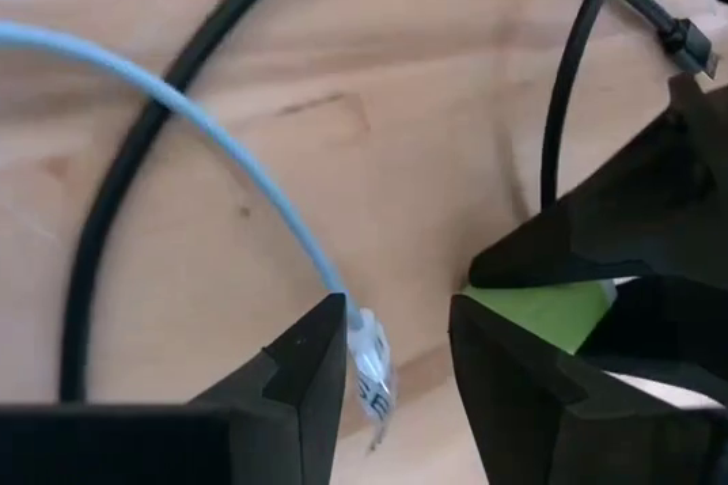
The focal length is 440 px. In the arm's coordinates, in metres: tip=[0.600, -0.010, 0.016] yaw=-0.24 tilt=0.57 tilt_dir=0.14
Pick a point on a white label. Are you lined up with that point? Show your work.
White label: pixel (371, 383)
Going straight down, the gripper lands at: (359, 294)
Error right in the image ~ 0.005 m
Error up in the image ~ -0.030 m
Image right, in the arm's axes = (cos(yaw), sin(yaw)) = (cos(-0.24), sin(-0.24)) = (0.971, -0.238)
Image up, in the arm's axes = (-sin(yaw), cos(yaw)) = (0.238, 0.971)
Move = error right * image right + error up * image up = 0.005 * (0.971, -0.238) + (-0.030) * (0.238, 0.971) = (-0.002, -0.030) m
Goal = tip + move = (0.600, -0.010) + (-0.002, -0.030) = (0.598, -0.040) m
Length of the move = sqrt((-0.002)**2 + (-0.030)**2) = 0.030 m
Lined up (within 0.02 m)? 0.030 >= 0.02, so no
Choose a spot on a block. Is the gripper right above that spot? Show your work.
Block: pixel (543, 311)
Going straight down, the gripper lands at: (359, 294)
Error right in the image ~ 0.051 m
Error up in the image ~ -0.007 m
Image right, in the arm's axes = (cos(yaw), sin(yaw)) = (cos(-0.24), sin(-0.24)) = (0.971, -0.238)
Image up, in the arm's axes = (-sin(yaw), cos(yaw)) = (0.238, 0.971)
Move = error right * image right + error up * image up = 0.051 * (0.971, -0.238) + (-0.007) * (0.238, 0.971) = (0.048, -0.019) m
Goal = tip + move = (0.600, -0.010) + (0.048, -0.019) = (0.648, -0.029) m
Length of the move = sqrt(0.048**2 + (-0.019)**2) = 0.052 m
Lined up (within 0.02 m)? 0.052 >= 0.02, so no
